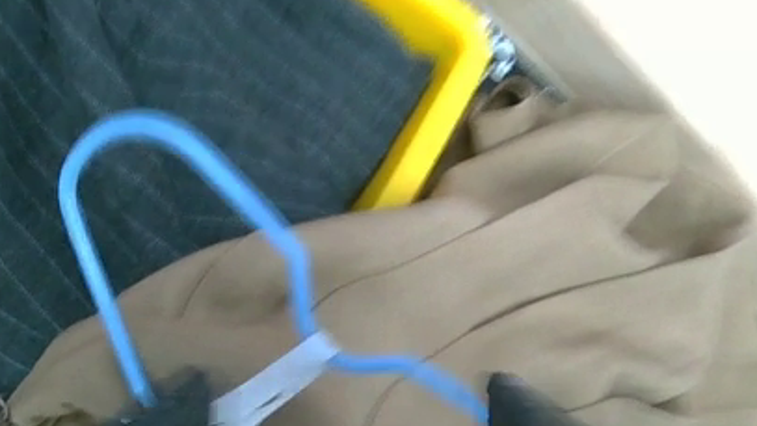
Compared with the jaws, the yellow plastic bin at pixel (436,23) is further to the right in the image.
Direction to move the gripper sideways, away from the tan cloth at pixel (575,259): left.
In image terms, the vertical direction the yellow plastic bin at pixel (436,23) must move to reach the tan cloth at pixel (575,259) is down.
